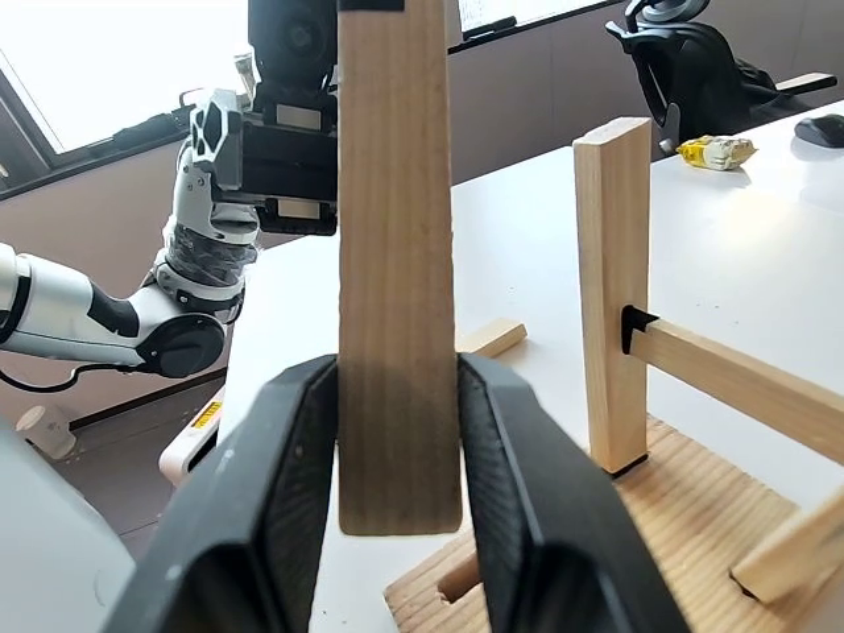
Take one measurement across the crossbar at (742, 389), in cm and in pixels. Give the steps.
Actual size ≈ 2.5 cm
Opposite edges: (733, 408), (758, 360)
Apparent size = √((758 − 733)² + (408 − 360)²) = 54 px
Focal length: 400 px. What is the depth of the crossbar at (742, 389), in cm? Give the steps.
Depth = focal length × actual size / apparent size = 400 × 2.5 / 54 = 18.5 cm
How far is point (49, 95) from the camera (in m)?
1.064
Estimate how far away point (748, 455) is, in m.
0.276
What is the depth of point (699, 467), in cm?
25.6
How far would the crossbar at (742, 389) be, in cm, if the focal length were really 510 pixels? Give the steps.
Depth = focal length × actual size / apparent size = 510 × 2.5 / 54 = 23.6 cm
